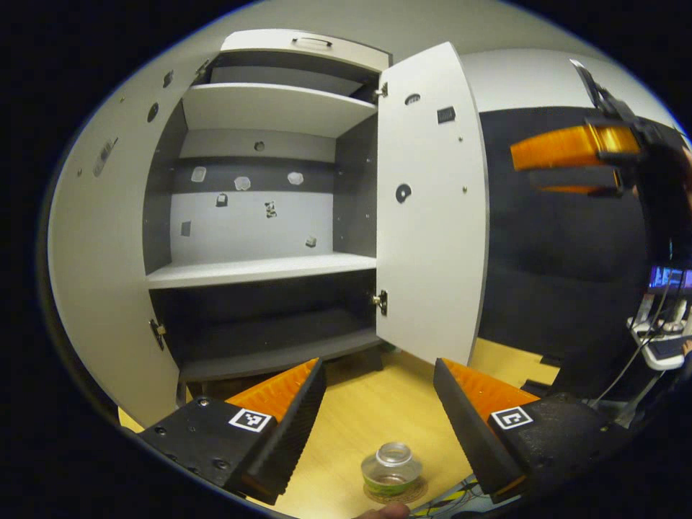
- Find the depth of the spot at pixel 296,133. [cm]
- 62.9 centimeters
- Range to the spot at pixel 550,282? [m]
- 0.851 meters
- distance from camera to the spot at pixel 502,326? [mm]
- 903 millimeters
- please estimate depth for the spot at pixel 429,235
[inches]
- 14.2 inches
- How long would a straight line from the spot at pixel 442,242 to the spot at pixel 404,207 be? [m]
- 0.116 meters
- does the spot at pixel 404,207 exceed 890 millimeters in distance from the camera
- nope
